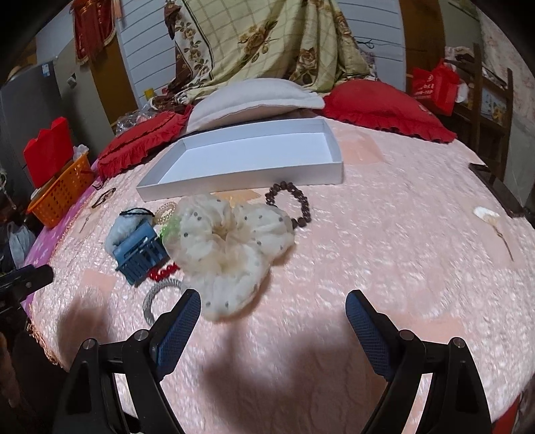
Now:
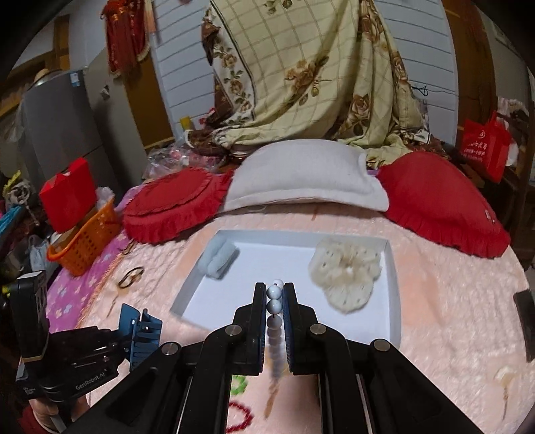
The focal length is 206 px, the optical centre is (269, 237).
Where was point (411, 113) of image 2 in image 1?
[356, 61]
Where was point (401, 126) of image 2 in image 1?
[348, 72]
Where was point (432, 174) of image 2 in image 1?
[364, 86]
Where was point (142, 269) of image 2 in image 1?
[114, 188]
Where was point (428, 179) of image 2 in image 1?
[361, 89]
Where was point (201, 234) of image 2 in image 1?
[167, 148]
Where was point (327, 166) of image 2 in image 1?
[270, 85]
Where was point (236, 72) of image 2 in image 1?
[195, 42]
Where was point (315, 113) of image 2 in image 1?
[265, 65]
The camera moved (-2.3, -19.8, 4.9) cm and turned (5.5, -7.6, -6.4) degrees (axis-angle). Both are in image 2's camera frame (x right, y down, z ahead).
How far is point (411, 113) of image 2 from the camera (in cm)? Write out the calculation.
In image 1: (356, 61)
Lens distortion: too large to triangulate
Depth ≈ 63.4 cm
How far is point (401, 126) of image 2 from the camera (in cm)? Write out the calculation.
In image 1: (348, 72)
Lens distortion: too large to triangulate
Depth ≈ 70.8 cm
